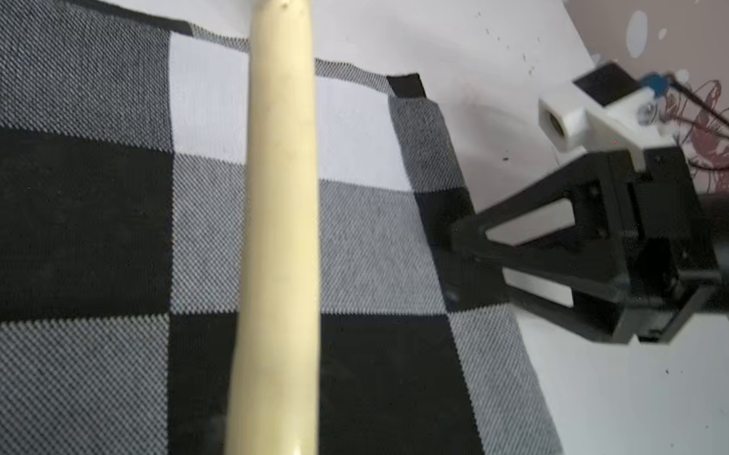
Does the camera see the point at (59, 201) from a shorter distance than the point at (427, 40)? yes
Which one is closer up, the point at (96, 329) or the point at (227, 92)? point at (96, 329)
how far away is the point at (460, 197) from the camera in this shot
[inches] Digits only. 12.9
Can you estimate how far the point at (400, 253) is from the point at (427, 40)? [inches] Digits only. 9.2
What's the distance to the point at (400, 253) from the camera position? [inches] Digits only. 10.9
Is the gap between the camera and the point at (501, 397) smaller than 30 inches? yes
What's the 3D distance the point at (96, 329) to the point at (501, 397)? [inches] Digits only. 8.5
